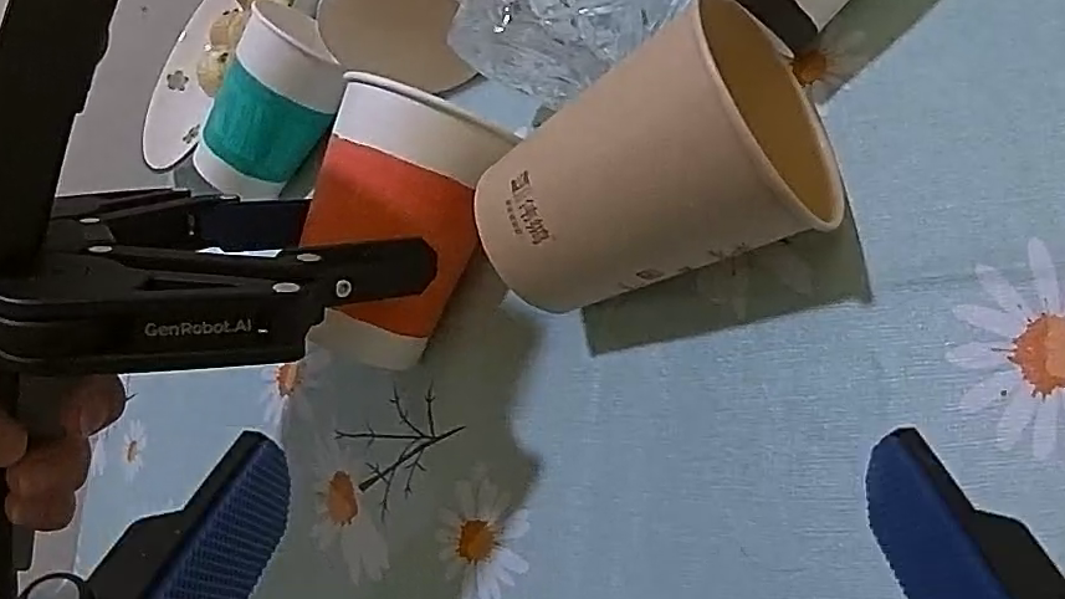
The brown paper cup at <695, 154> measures 0.06m across.
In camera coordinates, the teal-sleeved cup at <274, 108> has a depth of 0.35m.
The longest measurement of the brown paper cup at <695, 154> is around 0.10m.
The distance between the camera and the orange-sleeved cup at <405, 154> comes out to 0.24m.
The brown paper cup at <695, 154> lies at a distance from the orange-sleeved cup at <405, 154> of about 0.11m.
